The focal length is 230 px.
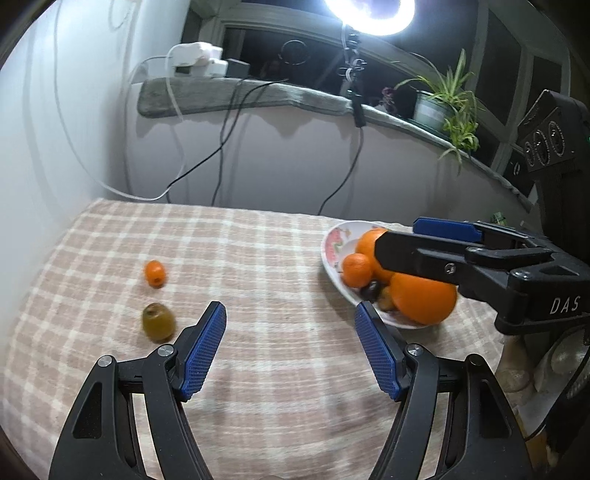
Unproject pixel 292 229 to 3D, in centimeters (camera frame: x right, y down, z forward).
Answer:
(0.3, -2.3, 33.1)

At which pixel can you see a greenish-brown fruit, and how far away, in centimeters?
(159,321), 15.8 centimeters

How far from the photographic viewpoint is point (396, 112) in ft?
3.199

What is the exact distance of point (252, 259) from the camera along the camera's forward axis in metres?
0.268

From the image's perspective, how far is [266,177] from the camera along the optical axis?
48.0 centimetres

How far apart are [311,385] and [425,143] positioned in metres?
0.563

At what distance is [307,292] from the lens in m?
0.247

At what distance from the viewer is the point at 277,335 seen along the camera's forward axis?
0.200m

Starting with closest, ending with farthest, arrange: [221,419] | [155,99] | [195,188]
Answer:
1. [221,419]
2. [155,99]
3. [195,188]

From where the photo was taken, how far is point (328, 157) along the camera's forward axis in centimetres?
46.3

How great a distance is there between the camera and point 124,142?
35.9 centimetres

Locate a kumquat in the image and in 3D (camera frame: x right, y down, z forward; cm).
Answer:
[155,273], at (-13.7, 2.8, 20.0)

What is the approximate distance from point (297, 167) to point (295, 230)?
0.205 metres

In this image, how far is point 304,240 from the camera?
318 millimetres

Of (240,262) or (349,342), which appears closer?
(349,342)

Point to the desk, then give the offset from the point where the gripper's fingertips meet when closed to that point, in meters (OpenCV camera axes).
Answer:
[258,251], offset (-0.040, -0.027, 0.150)

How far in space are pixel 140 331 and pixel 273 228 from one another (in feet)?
0.730

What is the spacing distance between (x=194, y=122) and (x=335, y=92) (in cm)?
31.2

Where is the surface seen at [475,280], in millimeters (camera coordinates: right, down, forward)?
(65, 12, 60)
